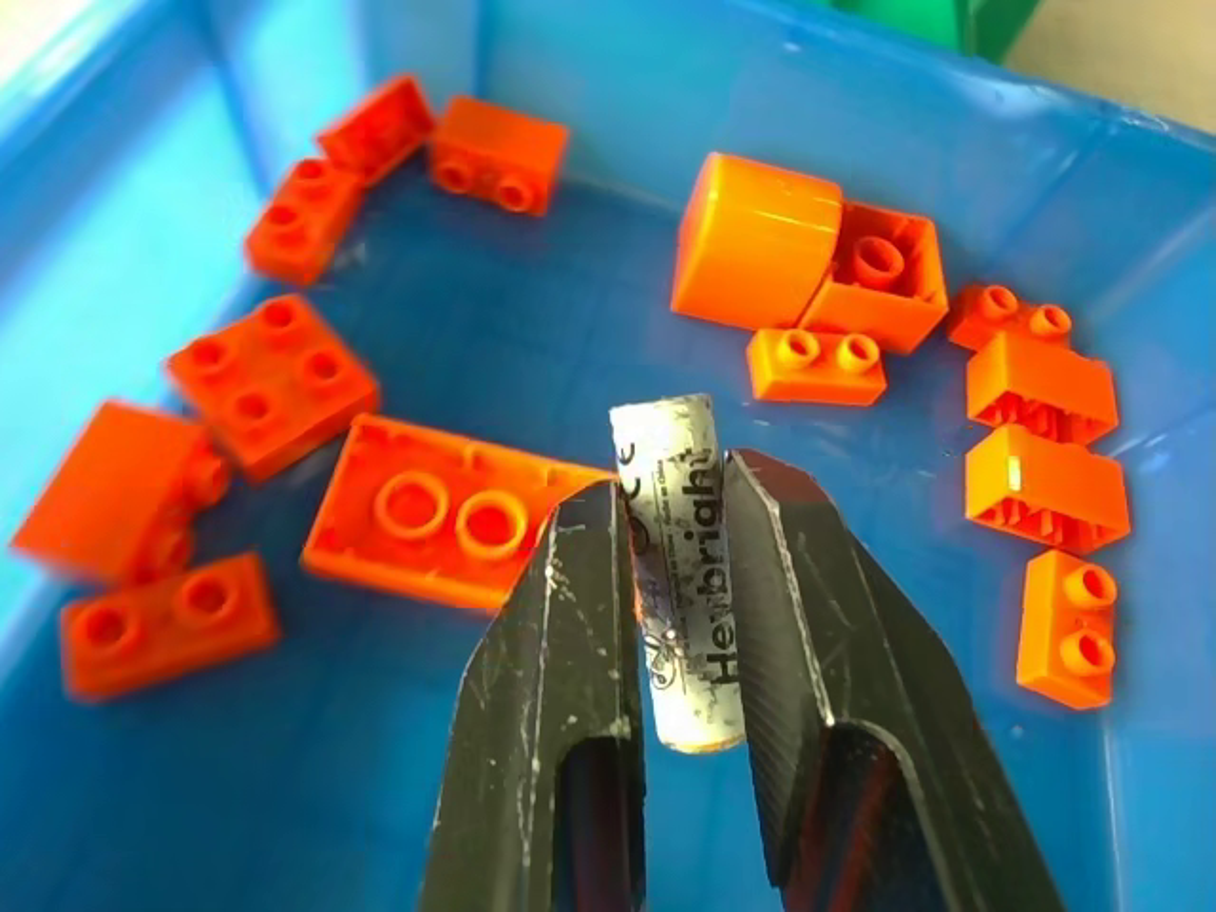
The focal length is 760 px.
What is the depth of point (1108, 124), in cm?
16.1
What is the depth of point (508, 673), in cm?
6.5
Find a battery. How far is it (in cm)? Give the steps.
Location: (683, 572)
Edges: (659, 399), (712, 750)
Apparent size = sqrt((712 - 659)^2 + (750 - 399)^2) = 355 px
Physical size: about 4.8 cm
Depth = focal length * physical size / apparent size = 760 * 4.8 / 355 = 10.3 cm
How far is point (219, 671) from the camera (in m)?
0.130
